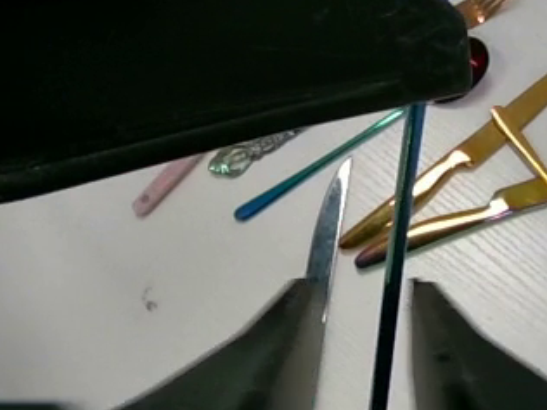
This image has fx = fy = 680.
### Work out how far pixel [516, 244] is from the camera's viewpoint.
16.5 inches

### The silver knife at [324, 229] is how far from the camera? Don't guess: give 'NOT_FOUND' if it isn't shown.
18.0 inches

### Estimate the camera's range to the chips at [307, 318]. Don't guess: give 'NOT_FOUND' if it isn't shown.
NOT_FOUND

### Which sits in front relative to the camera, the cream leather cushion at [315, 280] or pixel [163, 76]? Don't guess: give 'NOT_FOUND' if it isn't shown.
NOT_FOUND

